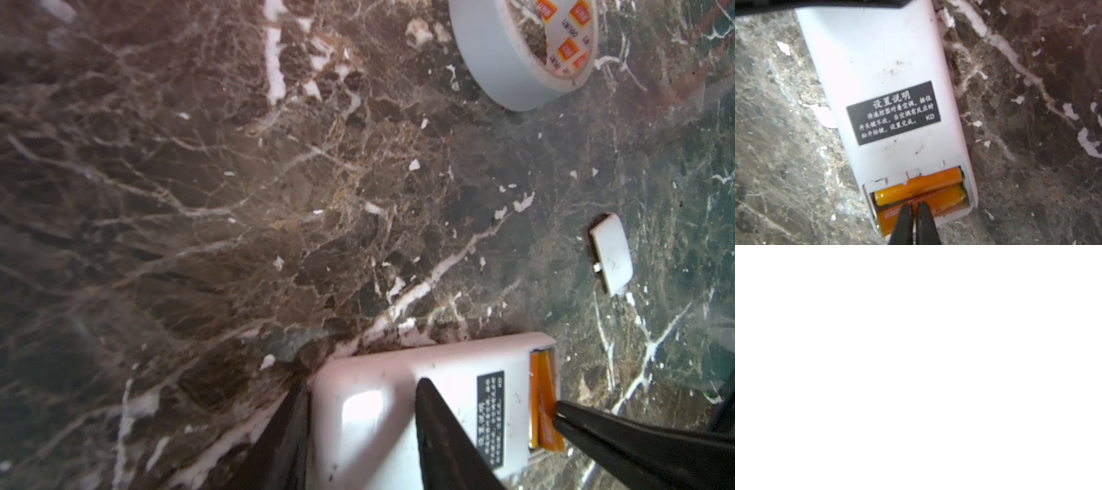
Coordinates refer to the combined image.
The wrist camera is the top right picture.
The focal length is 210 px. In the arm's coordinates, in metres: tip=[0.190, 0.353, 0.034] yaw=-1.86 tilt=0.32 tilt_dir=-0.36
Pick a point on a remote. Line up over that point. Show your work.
Remote: pixel (891, 55)
Spot straight below the gripper: (909, 187)
Offset right in the picture ≈ -0.007 m
Offset up in the picture ≈ 0.067 m
Picture right, in the arm's axes = (cos(yaw), sin(yaw)) = (cos(-1.86), sin(-1.86)) = (-0.285, -0.958)
Picture up, in the arm's axes = (-sin(yaw), cos(yaw)) = (0.958, -0.285)
Move = offset right × picture right + offset up × picture up = -0.007 × (-0.285, -0.958) + 0.067 × (0.958, -0.285) = (0.066, -0.012) m
Target = tip + move = (0.190, 0.353) + (0.066, -0.012) = (0.256, 0.341) m
Length of the move = √(0.066² + (-0.012)²) = 0.067 m
Lined up to begin with (within 0.02 m)? 0.067 ≥ 0.02, so no
